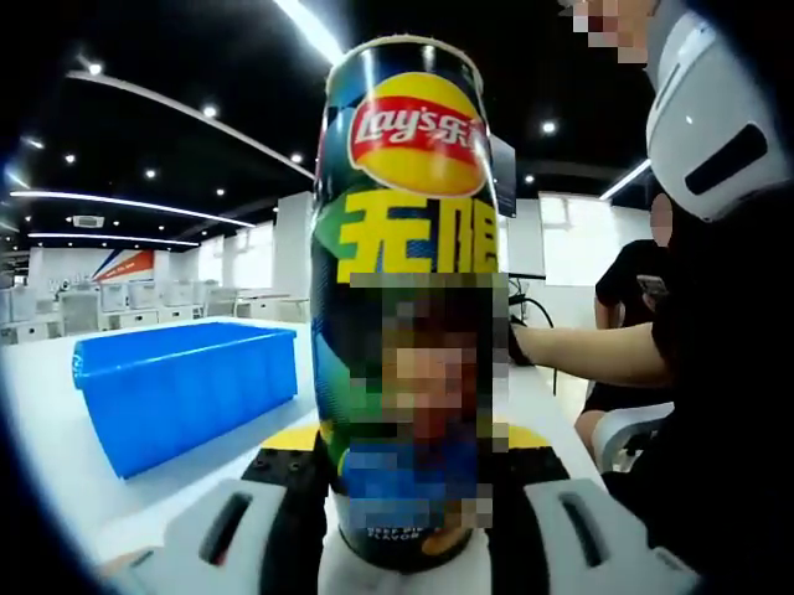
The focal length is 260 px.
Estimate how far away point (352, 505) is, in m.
0.07
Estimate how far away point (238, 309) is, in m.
2.46
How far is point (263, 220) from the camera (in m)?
4.98
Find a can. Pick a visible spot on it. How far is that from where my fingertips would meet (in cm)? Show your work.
Where the fingertips would meet: at (401, 402), depth: about 12.4 cm
Can: at (406, 228), depth: about 5.9 cm
Forward = object depth - fingertip depth = 5.9 - 12.4 = -6.5 cm
Right of the fingertips: about 0.2 cm
Down from the fingertips: about -6.8 cm
Straight-line distance = sqrt(forward^2 + right^2 + down^2) = sqrt((-6.5)^2 + 0.2^2 + (-6.8)^2) = 9.4 cm
